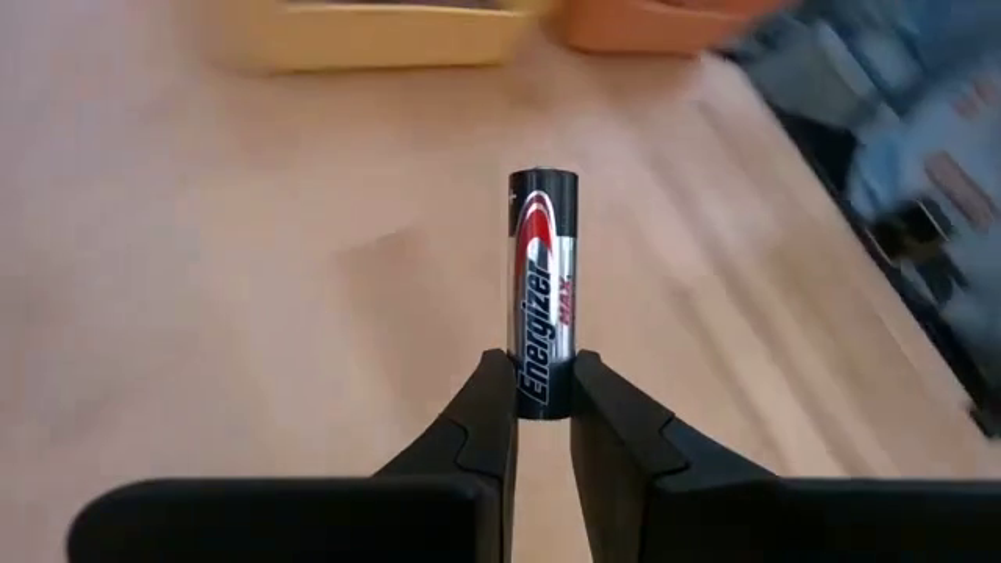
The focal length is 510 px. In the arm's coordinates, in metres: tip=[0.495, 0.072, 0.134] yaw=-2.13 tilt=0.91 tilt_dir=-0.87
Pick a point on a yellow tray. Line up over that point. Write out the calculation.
Yellow tray: at (272, 33)
Spot straight below the gripper: (419, 469)
Error right in the image ≈ -0.095 m
Error up in the image ≈ 0.184 m
Image right, in the arm's axes = (cos(yaw), sin(yaw)) = (cos(-2.13), sin(-2.13)) = (-0.531, -0.848)
Image up, in the arm's axes = (-sin(yaw), cos(yaw)) = (0.848, -0.531)
Move = error right × image right + error up × image up = -0.095 × (-0.531, -0.848) + 0.184 × (0.848, -0.531) = (0.206, -0.017) m
Target = tip + move = (0.495, 0.072) + (0.206, -0.017) = (0.701, 0.055) m
Length of the move = √(0.206² + (-0.017)²) = 0.207 m
Already lined up (within 0.02 m)? 0.207 ≥ 0.02, so no
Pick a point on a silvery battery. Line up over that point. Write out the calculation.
Silvery battery: at (543, 186)
Spot straight below the gripper: (419, 469)
Error right in the image ≈ -0.012 m (measured in the arm's xy plane; from this camera angle, the point appears right of the landing spot)
Error up in the image ≈ 0.029 m
Image right, in the arm's axes = (cos(yaw), sin(yaw)) = (cos(-2.13), sin(-2.13)) = (-0.531, -0.848)
Image up, in the arm's axes = (-sin(yaw), cos(yaw)) = (0.848, -0.531)
Move = error right × image right + error up × image up = -0.012 × (-0.531, -0.848) + 0.029 × (0.848, -0.531) = (0.031, -0.005) m
Target = tip + move = (0.495, 0.072) + (0.031, -0.005) = (0.526, 0.067) m
Length of the move = √(0.031² + (-0.005)²) = 0.031 m
Already lined up (within 0.02 m)? 0.031 ≥ 0.02, so no
